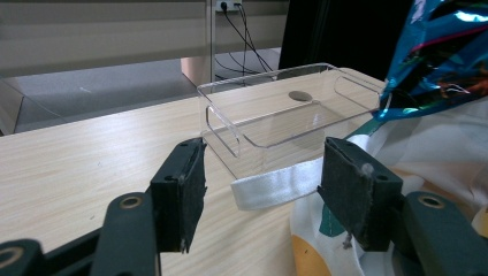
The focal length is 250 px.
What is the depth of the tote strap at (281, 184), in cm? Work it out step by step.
Actual span ~ 2.2 cm
Opposite edges: (277, 171), (287, 201)
Span in pixels = sqrt((287 - 277)**2 + (201 - 171)**2) = 32 px
Distance = focal length * actual span / span in pixels = 250 * 2.2 / 32 = 17.2 cm
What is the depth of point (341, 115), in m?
0.465
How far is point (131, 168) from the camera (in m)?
0.313
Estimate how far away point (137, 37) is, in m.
1.370
